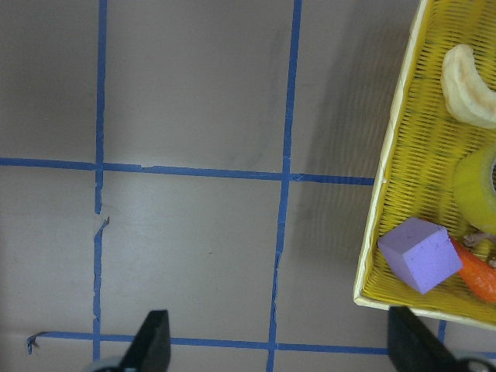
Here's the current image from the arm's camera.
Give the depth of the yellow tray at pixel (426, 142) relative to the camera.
approx. 46.5 cm
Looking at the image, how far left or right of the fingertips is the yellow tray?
right 21.4 cm
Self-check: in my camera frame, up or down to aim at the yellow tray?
up
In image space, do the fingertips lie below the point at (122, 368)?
no
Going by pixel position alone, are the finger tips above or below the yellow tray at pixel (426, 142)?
below
